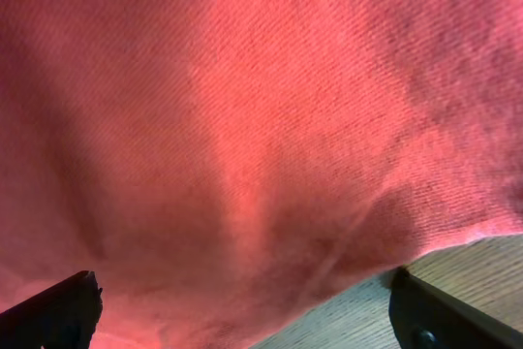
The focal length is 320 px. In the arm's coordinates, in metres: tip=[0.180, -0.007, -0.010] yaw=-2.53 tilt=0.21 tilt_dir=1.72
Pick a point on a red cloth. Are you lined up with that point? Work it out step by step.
Red cloth: at (230, 151)
Going straight down, the gripper lands at: (246, 273)
Gap right in the picture ≈ -0.003 m
Gap up in the picture ≈ 0.044 m
Picture right, in the arm's axes = (cos(yaw), sin(yaw)) = (cos(-2.53), sin(-2.53)) = (-0.819, -0.574)
Picture up, in the arm's axes = (-sin(yaw), cos(yaw)) = (0.574, -0.819)
Move = gap right * picture right + gap up * picture up = -0.003 * (-0.819, -0.574) + 0.044 * (0.574, -0.819) = (0.028, -0.034) m
New position = tip + move = (0.180, -0.007) + (0.028, -0.034) = (0.208, -0.041) m
Length of the move = sqrt(0.028^2 + (-0.034)^2) = 0.044 m
Lined up (within 0.02 m)? 0.044 >= 0.02, so no
